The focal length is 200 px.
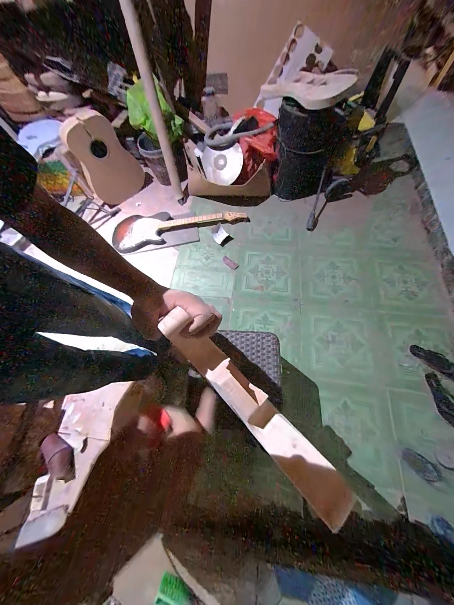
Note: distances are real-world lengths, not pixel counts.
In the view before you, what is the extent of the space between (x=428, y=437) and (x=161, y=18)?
2401 millimetres

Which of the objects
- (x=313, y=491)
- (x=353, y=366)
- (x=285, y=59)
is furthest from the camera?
(x=285, y=59)

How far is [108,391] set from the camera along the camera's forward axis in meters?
1.045

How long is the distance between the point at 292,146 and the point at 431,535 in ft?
6.300

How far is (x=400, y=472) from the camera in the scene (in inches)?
32.80

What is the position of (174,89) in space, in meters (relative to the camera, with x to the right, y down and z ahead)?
(-0.361, -1.458, 1.345)

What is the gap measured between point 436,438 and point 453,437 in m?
0.066

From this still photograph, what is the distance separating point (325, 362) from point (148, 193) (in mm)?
1674

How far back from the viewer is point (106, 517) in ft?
2.424

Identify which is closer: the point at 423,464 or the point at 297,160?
the point at 423,464

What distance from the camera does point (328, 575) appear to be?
682 mm

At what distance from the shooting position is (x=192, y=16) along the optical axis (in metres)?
1.193

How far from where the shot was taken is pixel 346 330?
1079mm

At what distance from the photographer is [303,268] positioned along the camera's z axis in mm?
1244

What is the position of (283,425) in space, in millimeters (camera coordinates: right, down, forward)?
(73, 158, 253)

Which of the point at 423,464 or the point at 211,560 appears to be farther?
the point at 423,464

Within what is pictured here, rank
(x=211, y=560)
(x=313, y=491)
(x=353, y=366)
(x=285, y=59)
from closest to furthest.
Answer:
(x=211, y=560) → (x=313, y=491) → (x=353, y=366) → (x=285, y=59)

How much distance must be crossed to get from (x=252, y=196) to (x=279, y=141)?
0.336m

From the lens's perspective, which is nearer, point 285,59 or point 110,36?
point 110,36

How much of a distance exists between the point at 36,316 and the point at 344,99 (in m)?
1.609

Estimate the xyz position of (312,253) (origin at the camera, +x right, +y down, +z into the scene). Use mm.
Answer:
(554, -321, 1281)

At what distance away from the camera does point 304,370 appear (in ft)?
3.292

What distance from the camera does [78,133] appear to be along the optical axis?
1.155 m
